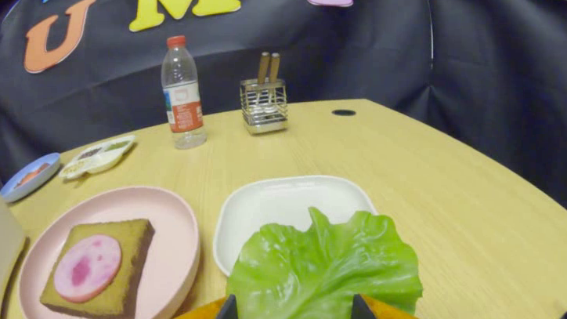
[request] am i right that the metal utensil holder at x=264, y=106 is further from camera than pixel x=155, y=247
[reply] Yes
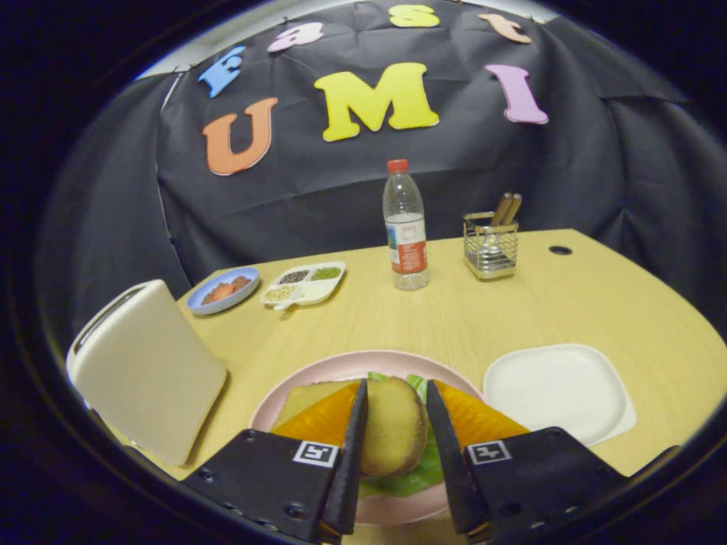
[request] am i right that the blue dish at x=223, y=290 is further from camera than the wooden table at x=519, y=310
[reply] Yes
